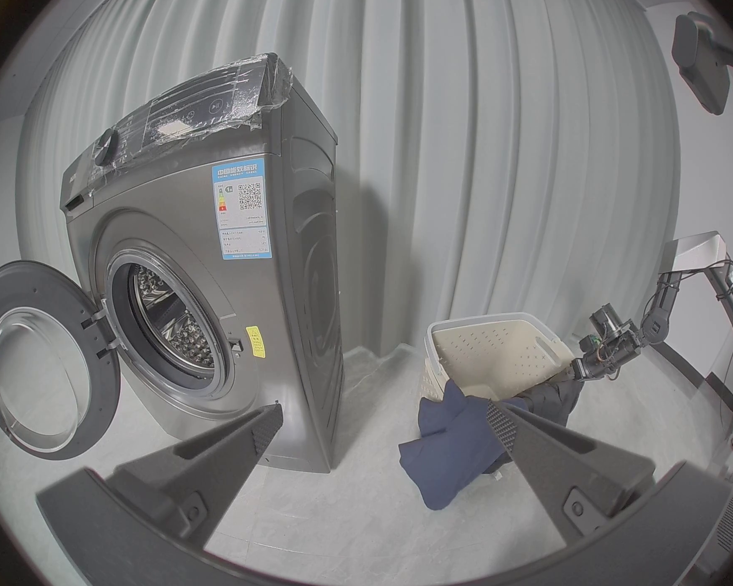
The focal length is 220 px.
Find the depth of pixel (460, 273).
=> 33.7 in
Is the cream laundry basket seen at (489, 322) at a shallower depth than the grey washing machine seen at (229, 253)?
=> no
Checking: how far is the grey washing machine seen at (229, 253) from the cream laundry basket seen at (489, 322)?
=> 26.5 in
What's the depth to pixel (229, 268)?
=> 9.6 in
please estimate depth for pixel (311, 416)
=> 14.5 in
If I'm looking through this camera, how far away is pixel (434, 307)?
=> 33.8 in
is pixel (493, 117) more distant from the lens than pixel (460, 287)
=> no
